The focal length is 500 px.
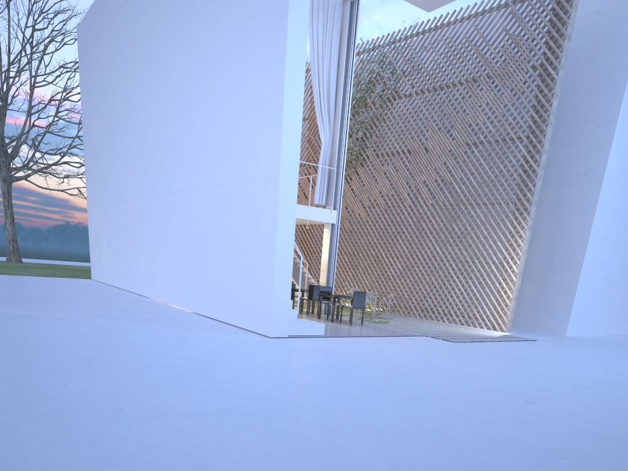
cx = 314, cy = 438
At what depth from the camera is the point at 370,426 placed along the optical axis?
237cm

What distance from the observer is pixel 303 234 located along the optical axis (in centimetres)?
994

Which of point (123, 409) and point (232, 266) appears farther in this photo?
point (232, 266)

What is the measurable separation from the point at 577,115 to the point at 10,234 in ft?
47.5

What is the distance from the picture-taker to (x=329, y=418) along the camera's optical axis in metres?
2.44

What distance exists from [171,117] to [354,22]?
253cm

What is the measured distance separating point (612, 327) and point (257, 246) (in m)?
6.31

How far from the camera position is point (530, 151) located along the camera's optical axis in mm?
6558

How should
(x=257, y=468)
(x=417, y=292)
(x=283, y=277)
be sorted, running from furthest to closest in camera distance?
(x=417, y=292)
(x=283, y=277)
(x=257, y=468)

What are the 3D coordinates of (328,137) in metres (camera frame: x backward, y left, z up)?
(-6.58, -0.19, 3.92)

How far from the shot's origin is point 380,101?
8.09 metres

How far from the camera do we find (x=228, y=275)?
5335 mm

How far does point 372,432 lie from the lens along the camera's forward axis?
2.30 m

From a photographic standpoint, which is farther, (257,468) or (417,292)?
(417,292)

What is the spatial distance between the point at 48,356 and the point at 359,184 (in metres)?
7.14

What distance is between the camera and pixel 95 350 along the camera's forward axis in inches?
139

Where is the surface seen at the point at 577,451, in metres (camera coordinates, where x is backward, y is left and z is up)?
(-2.27, -1.19, -0.06)

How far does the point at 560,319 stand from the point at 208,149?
5368 millimetres

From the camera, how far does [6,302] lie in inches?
224

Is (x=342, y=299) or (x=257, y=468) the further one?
(x=342, y=299)

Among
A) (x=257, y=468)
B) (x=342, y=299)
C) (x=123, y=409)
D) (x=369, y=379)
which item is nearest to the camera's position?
(x=257, y=468)

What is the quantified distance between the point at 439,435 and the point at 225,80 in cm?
453

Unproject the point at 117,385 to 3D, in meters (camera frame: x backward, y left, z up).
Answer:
(-2.70, 1.05, 0.28)
